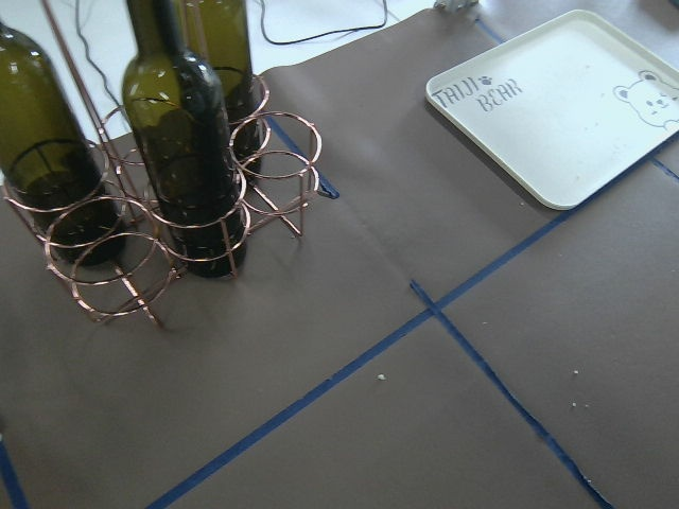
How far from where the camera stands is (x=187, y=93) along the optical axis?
0.350 meters

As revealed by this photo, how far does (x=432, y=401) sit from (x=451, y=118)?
0.384 metres

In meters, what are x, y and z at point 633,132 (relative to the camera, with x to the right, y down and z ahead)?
(0.415, -0.177, 0.694)

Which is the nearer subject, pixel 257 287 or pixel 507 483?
pixel 507 483

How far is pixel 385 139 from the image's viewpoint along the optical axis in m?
0.638

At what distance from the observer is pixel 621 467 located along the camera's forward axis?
0.461m

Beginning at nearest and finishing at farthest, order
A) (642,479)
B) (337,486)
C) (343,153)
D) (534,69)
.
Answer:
1. (337,486)
2. (642,479)
3. (343,153)
4. (534,69)

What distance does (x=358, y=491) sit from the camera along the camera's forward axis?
0.426 m

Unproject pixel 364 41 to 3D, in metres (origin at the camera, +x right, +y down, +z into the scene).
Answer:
(0.036, -0.320, 0.733)

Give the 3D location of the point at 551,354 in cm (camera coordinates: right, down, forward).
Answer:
(21.9, 10.1, 51.2)

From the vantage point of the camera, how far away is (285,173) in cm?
59.1

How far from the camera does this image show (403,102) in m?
0.675

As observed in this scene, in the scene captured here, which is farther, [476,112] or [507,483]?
[476,112]

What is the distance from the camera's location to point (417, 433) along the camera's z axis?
456 mm

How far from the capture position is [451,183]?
2.007ft

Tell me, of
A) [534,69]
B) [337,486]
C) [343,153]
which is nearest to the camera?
[337,486]

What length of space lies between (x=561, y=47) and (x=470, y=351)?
1.790 ft

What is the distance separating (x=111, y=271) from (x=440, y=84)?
498 millimetres

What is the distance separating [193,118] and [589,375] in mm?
449

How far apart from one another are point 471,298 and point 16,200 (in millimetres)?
456

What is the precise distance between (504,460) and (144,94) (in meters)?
0.430

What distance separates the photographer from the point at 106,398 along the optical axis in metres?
0.440

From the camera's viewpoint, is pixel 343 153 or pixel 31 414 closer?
pixel 31 414
